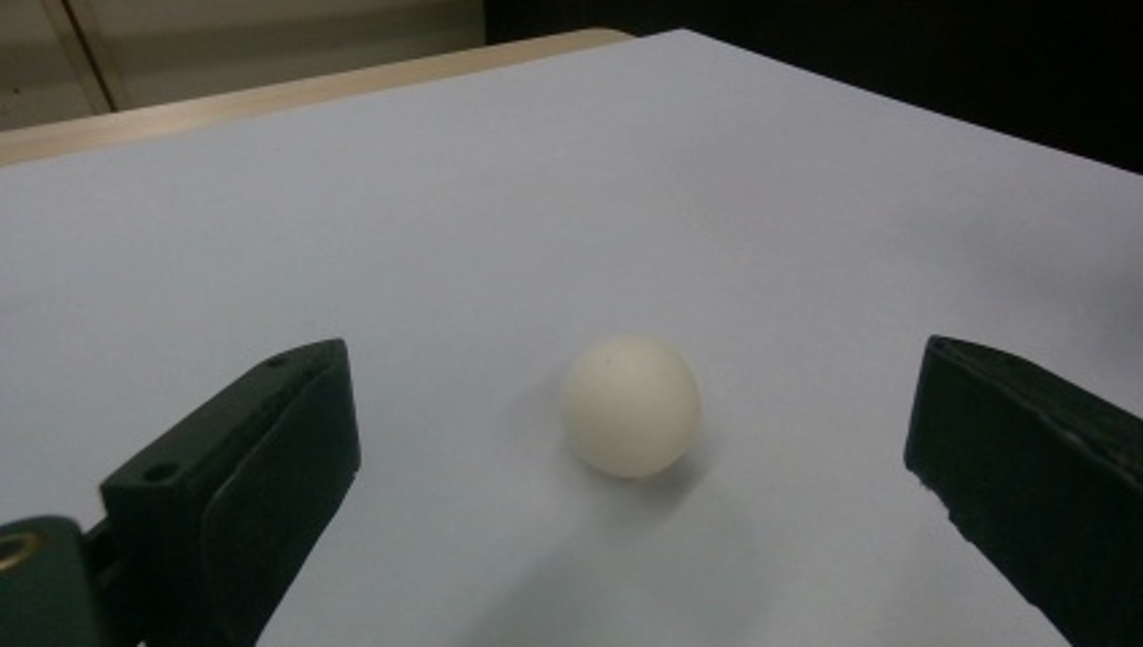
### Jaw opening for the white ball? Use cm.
3.9

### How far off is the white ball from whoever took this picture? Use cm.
15.2

